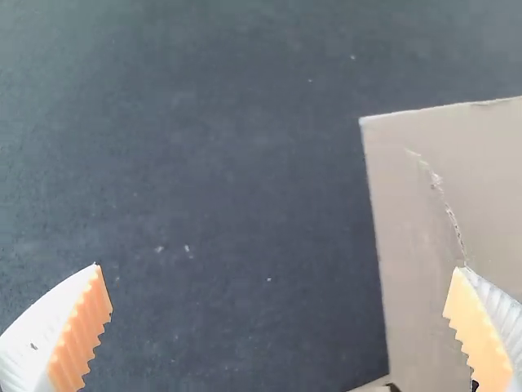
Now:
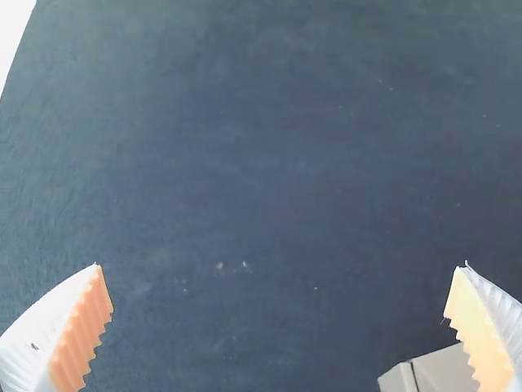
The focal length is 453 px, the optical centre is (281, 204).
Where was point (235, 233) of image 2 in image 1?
[179, 214]
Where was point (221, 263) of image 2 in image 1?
[160, 246]
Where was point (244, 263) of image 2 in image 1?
[186, 247]
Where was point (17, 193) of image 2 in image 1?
out of view
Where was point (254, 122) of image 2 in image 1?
[207, 91]
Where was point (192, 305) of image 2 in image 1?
[127, 296]
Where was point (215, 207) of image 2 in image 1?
[158, 182]
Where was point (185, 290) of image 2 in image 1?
[120, 277]
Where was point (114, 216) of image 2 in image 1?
[44, 185]
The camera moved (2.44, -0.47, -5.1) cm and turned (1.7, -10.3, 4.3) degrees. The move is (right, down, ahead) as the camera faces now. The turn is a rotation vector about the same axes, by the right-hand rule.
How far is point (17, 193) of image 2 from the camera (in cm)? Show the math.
Match in image 1: out of view, so can't triangulate
Depth ≈ 41.4 cm
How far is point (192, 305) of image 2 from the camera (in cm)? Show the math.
Match in image 1: (127, 296)
Lens distortion: too large to triangulate
Depth ≈ 34.6 cm
